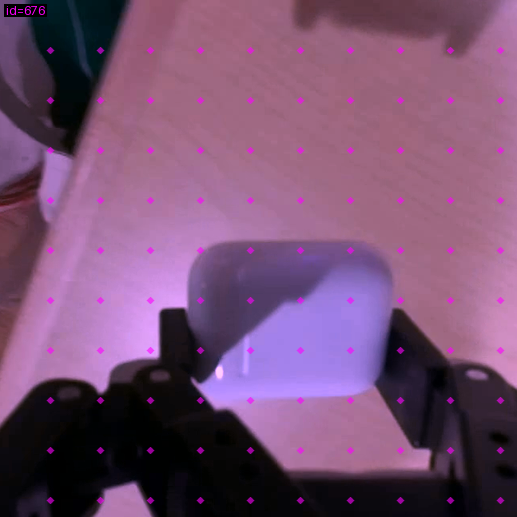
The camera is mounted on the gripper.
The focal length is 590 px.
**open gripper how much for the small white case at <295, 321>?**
5.3 cm

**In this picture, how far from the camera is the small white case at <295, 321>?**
15.1 cm

